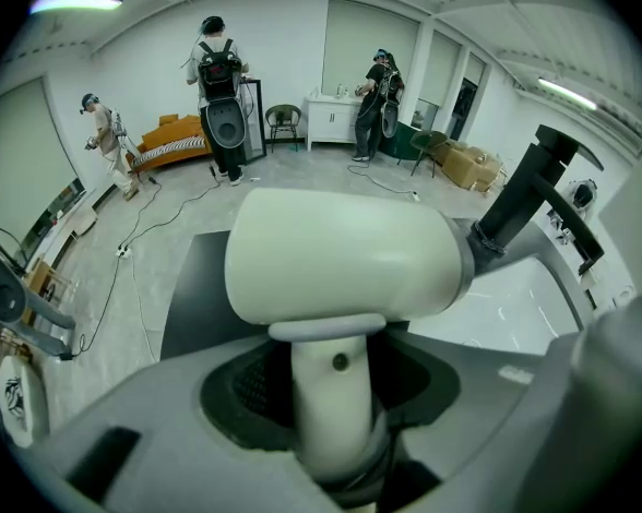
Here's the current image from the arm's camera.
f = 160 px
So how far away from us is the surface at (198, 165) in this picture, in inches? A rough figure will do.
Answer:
80
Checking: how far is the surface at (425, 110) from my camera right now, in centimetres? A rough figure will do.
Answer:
253
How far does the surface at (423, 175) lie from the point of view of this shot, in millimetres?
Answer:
2229
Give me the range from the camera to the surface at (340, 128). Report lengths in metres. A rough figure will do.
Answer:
2.22
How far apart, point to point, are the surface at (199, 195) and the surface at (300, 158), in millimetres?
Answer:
1459
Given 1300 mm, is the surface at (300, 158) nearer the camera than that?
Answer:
no
